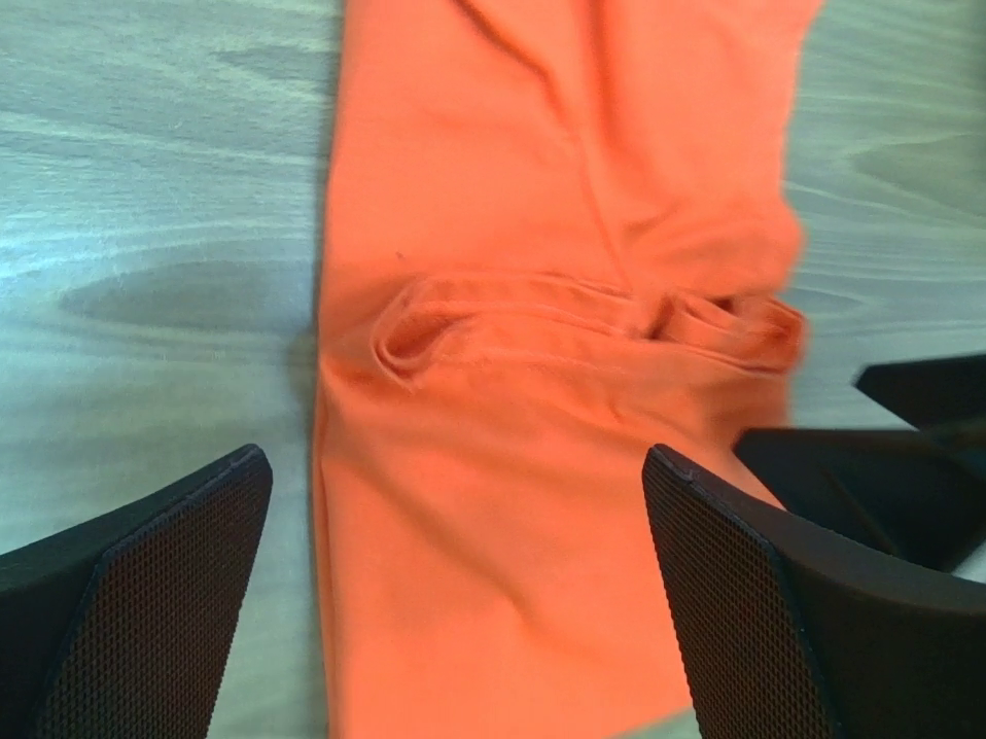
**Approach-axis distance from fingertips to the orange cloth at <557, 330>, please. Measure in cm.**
~9.3cm

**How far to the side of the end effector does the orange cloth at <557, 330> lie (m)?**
0.034m right

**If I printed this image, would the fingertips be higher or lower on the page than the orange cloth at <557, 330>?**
lower

